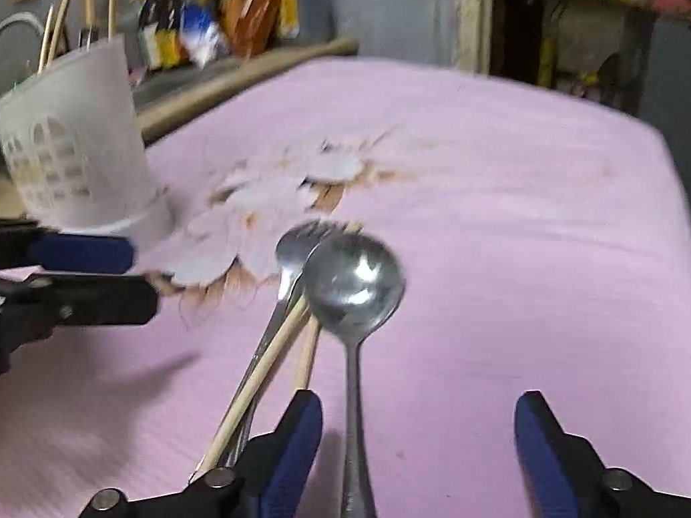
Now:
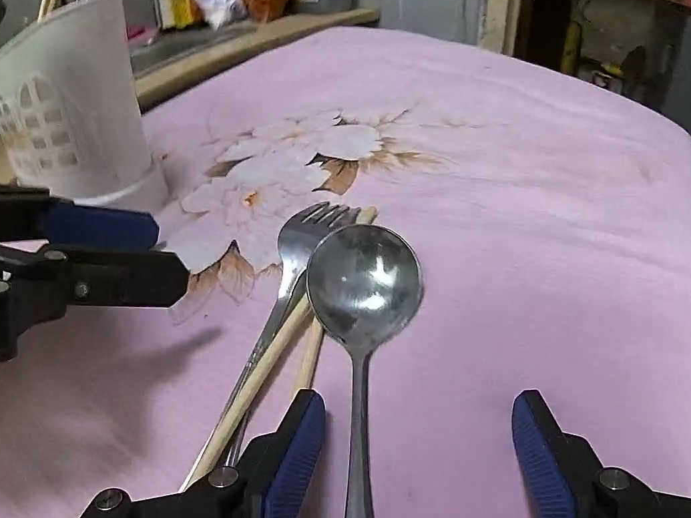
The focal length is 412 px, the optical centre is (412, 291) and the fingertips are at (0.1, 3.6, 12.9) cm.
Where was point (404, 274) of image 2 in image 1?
[387, 271]
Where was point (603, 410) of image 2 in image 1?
[578, 388]
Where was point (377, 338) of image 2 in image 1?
[366, 327]
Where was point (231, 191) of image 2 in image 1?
[230, 215]
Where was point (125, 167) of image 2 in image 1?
[132, 197]
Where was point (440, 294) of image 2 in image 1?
[422, 289]
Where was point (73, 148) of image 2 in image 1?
[85, 181]
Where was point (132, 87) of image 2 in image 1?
[136, 125]
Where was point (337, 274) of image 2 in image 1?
[329, 275]
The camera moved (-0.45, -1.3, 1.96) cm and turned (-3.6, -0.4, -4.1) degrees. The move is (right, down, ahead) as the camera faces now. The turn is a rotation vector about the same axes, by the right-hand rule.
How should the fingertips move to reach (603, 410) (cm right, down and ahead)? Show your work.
In image 1: (578, 388)
Lens distortion: too large to triangulate
Estimated depth ≈ 12.3 cm
Right of the camera ≈ 6.4 cm
Down from the camera ≈ 4.0 cm
From the fingertips = (right, down, depth) - fingertips = (6.4, 4.0, 12.3) - (0.1, 3.6, 12.9) = (6.3, 0.4, -0.6) cm
Between the fingers? no
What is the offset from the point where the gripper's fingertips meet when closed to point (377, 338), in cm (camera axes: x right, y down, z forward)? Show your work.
In image 1: (366, 327)
Lens distortion: small
With the camera's turn undone = (366, 327) rotated by (3.6, 0.4, 4.1) degrees = (368, 298)
Disparity in y = 298 - 338 = -40 px
Pixels from centre = 298 - 291 = 7 px
Depth = (focal length · move down - pixels from centre · move ahead) / disparity = (412 · (-1.3) - 7 · 1.96) / (-40) = (-535.6 - 13.72) / (-40) = -549.32 / (-40) = 13.7 cm
Right of the camera = (x - centre x) · depth / focal length = (377 - 412) · 13.7 / 412 = -1.2 cm
Down from the camera = (y - centre y) · depth / focal length = (338 - 291) · 13.7 / 412 = 1.6 cm
From the fingertips = (right, down, depth) - fingertips = (-1.2, 1.6, 13.7) - (0.1, 3.6, 12.9) = (-1.3, -2.0, 0.8) cm
Between the fingers? maybe
